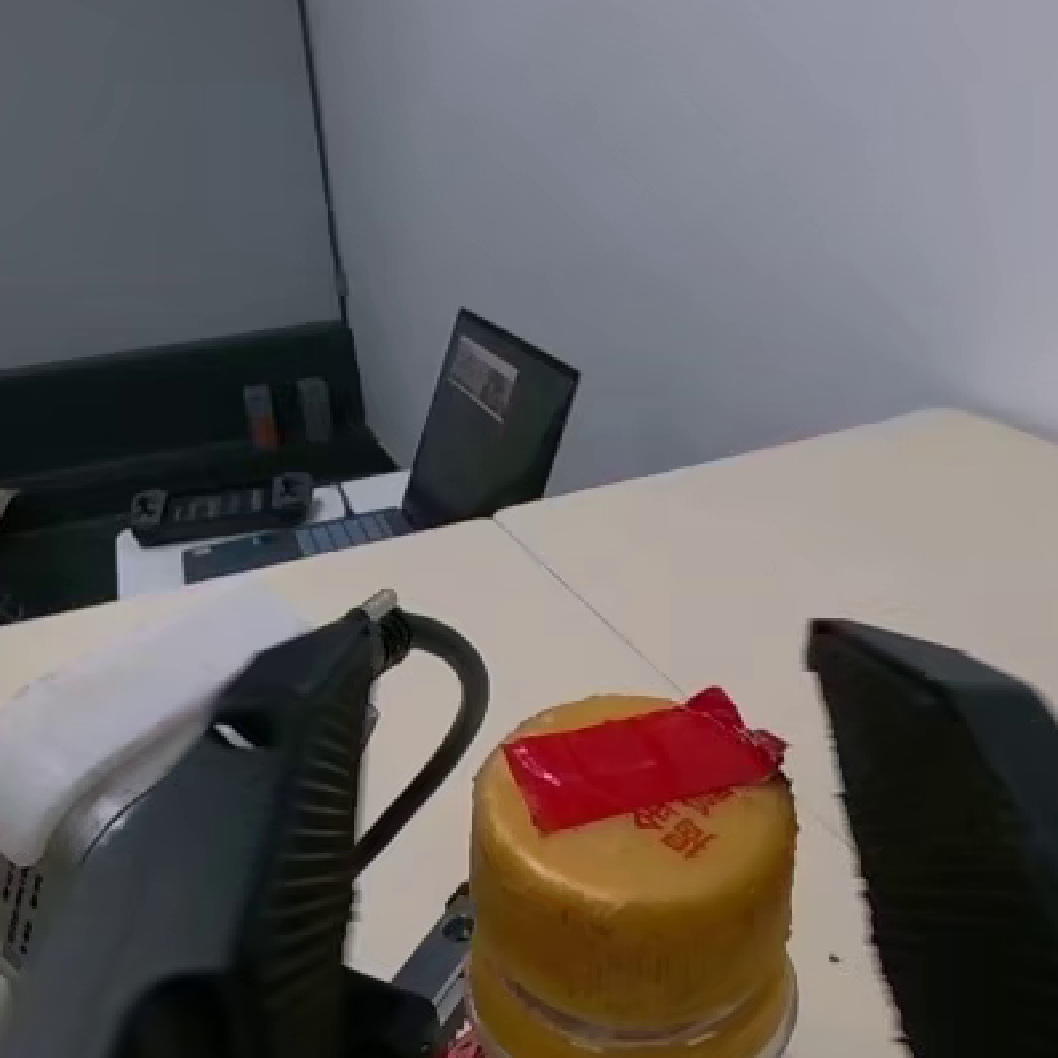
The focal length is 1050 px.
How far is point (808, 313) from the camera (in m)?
0.88
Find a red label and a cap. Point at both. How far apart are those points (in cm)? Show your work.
Red label: at (654, 766), depth ≈ 9.5 cm
Cap: at (632, 979), depth ≈ 8.5 cm
Gap in the image plane ≈ 1.6 cm
Depth gap = 9.5 - 8.5 = 1.0 cm
Distance = √(gap in the image plane² + depth gap²) = √(1.6² + 1.0²) = 1.9 cm
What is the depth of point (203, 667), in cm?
12.2
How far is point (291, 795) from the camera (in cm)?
7.2
